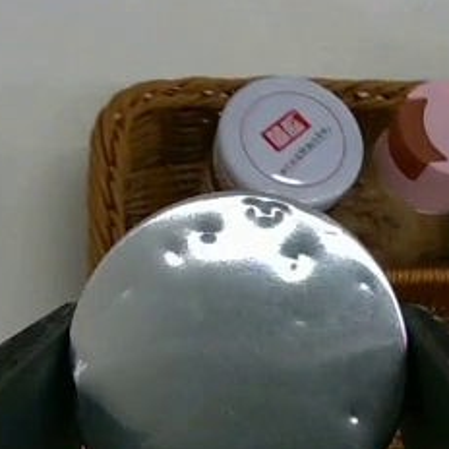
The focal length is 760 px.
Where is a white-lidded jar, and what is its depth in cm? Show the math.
Position in the image: (287, 136)
Opposite edges: (220, 124), (362, 155)
Size in pixels = √((362 − 220)² + (155 − 124)²) = 145 px
Real size ≈ 6.0 cm
Distance = focal length × real size ÷ size in pixels = 760 × 6.0 ÷ 145 = 31.4 cm
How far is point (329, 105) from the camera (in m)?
0.321
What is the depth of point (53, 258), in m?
0.381
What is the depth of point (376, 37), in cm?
47.1
